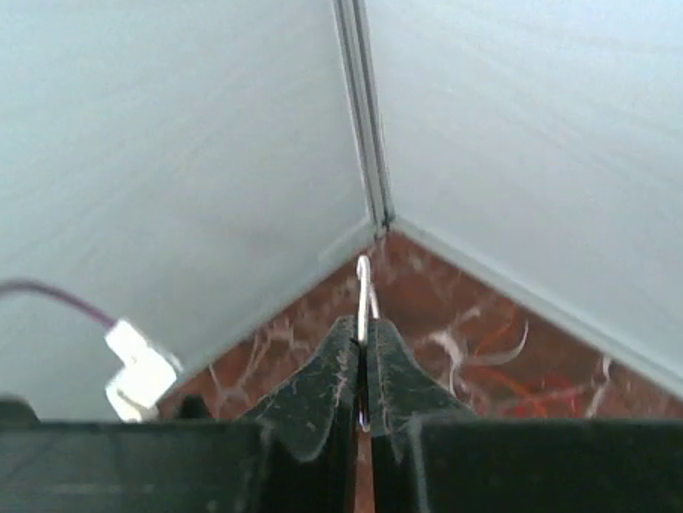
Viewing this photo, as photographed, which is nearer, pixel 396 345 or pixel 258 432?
pixel 258 432

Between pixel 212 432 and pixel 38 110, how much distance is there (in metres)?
0.660

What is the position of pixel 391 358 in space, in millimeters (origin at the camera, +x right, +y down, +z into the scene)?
(9, 19, 108)

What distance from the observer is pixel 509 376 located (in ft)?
2.456

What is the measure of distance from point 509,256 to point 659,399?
27.0cm

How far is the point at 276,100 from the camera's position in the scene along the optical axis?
0.784 meters

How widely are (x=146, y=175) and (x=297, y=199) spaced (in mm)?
246

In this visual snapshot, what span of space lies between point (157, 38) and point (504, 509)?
694mm

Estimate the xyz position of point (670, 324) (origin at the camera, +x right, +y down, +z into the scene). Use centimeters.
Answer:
(38.6, 8.0, 67.1)

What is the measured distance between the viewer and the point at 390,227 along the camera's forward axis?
997mm

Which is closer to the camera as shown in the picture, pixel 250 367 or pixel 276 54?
pixel 276 54

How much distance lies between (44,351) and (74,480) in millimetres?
790

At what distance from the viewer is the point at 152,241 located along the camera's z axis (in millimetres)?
762

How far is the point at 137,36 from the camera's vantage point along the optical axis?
0.629m

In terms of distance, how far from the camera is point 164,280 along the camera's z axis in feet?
2.633

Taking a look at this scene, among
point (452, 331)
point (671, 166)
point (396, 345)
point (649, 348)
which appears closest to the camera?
point (396, 345)

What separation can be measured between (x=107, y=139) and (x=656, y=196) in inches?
23.14

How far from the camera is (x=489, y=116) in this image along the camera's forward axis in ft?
2.323

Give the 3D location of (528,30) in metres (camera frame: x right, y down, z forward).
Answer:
(0.191, -0.230, 0.590)

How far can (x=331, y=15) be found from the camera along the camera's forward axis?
2.554 ft

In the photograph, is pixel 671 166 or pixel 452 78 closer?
pixel 671 166

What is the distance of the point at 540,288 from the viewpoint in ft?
2.695

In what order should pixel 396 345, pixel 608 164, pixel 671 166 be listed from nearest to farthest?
pixel 396 345 < pixel 671 166 < pixel 608 164
